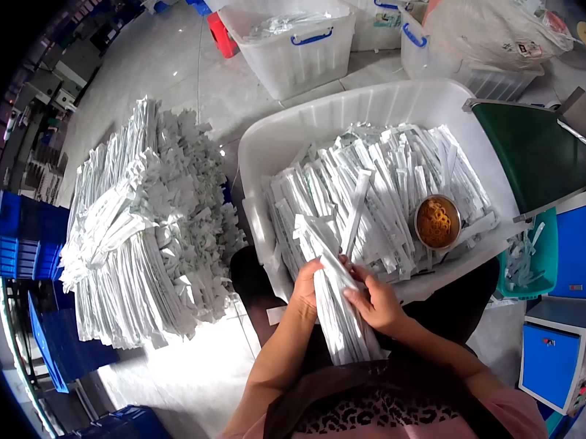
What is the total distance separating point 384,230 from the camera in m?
0.508

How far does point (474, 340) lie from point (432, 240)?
638 mm

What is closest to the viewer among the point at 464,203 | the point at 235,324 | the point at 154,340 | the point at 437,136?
the point at 154,340

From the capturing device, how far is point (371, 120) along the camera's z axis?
62.7 cm

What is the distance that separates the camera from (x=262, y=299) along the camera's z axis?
44.3 centimetres

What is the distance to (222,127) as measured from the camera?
1077mm

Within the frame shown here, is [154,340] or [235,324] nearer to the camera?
[154,340]

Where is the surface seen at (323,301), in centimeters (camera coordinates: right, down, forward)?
(4.6, 12.7, 33.2)

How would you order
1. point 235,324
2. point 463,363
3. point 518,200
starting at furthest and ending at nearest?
point 235,324 > point 518,200 > point 463,363

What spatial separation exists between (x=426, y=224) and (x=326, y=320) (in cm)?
35.8

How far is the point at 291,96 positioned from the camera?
3.280 feet

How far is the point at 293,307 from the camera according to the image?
37.1 cm

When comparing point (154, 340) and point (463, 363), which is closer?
point (463, 363)

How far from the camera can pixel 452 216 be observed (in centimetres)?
47.5

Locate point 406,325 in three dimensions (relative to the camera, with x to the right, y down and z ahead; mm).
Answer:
(160, 152, 267)

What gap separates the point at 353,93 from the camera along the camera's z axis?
1.653ft

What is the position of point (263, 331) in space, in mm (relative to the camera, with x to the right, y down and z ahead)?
(-67, 232, 426)

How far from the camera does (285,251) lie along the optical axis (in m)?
0.526

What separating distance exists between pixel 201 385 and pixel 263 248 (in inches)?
37.17

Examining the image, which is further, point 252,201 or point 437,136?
point 437,136

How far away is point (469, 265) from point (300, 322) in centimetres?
38.9

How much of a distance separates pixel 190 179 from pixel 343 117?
0.442 meters

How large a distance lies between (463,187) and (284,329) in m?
0.644
